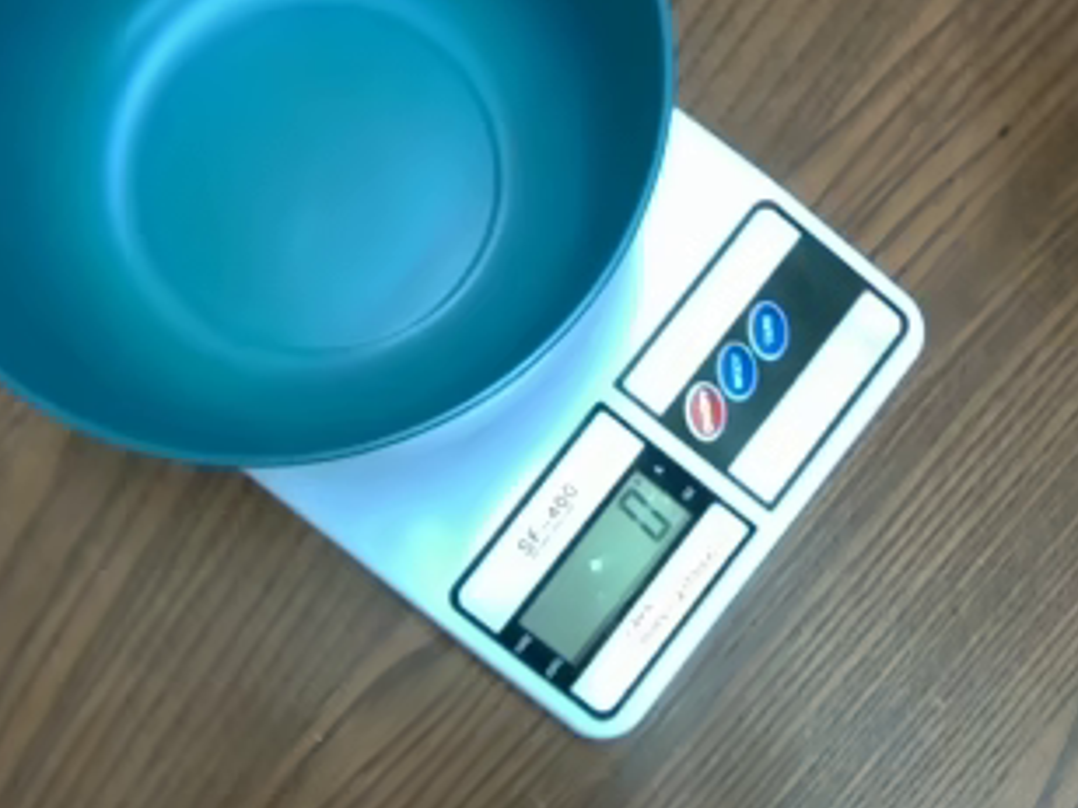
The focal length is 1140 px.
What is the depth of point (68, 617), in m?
0.32
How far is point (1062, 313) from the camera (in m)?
0.34
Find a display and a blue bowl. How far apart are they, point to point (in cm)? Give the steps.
Display: at (610, 564), depth ≈ 30.7 cm
Blue bowl: at (260, 127), depth ≈ 29.3 cm
Offset in the image plane ≈ 14.5 cm
Depth offset = 30.7 − 29.3 = 1.4 cm
Distance = √(offset in the image plane² + depth offset²) = √(14.5² + 1.4²) = 14.6 cm
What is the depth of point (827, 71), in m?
0.34
